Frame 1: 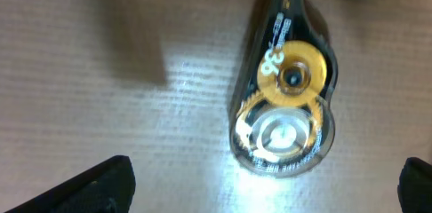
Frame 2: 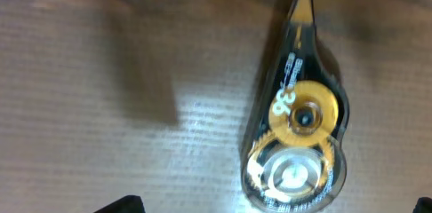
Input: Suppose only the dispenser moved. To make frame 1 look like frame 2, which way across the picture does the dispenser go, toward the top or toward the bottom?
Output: toward the bottom
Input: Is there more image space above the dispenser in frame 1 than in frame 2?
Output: no
